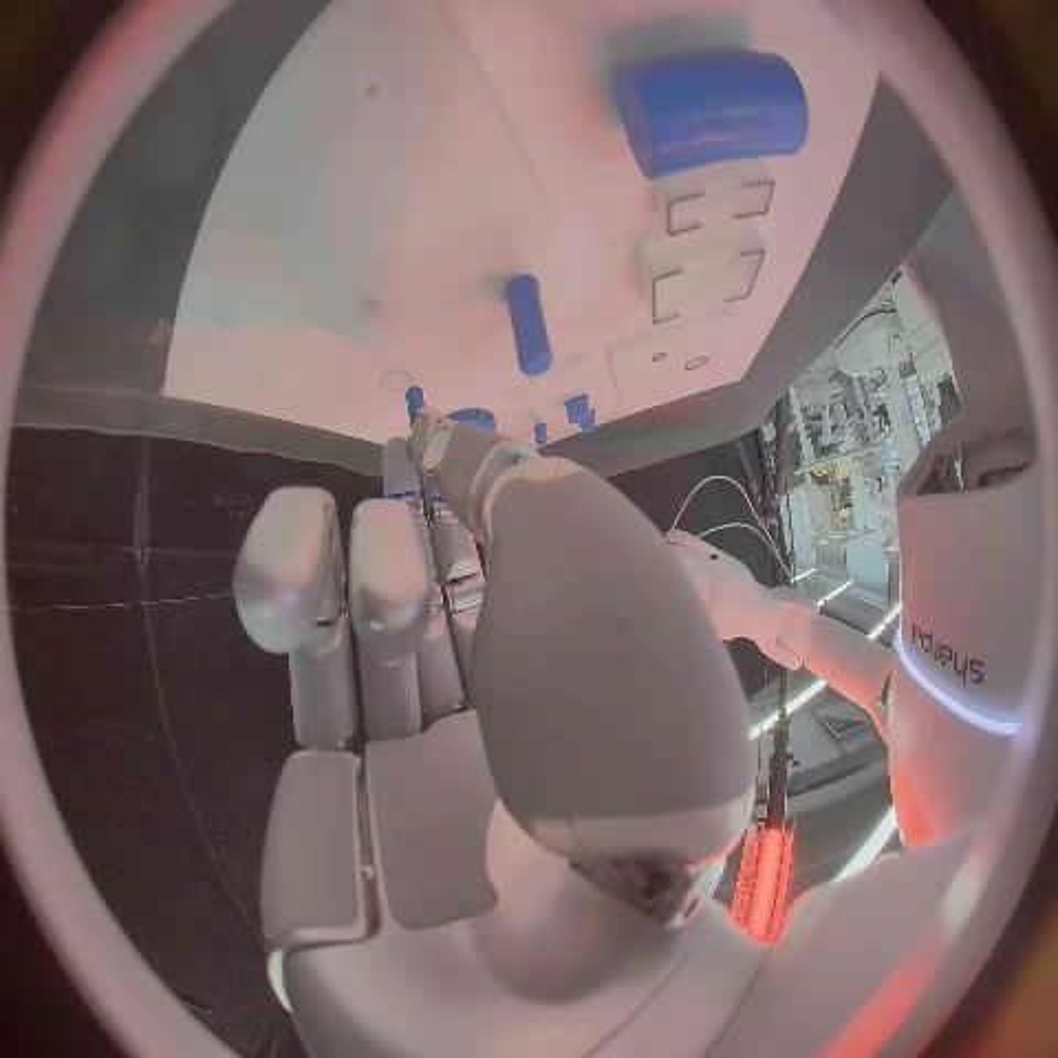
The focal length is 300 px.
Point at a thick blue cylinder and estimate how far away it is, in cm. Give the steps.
Location: (523, 296)
Edge pixels: (519, 276), (537, 373)
Apparent size = √((537 - 519)² + (373 - 276)²) = 99 px
Real size ≈ 4.5 cm
Distance = focal length · real size / apparent size = 300 · 4.5 / 99 = 13.6 cm
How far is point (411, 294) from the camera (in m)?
0.129
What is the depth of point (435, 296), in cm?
13.5
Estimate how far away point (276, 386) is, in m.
0.155
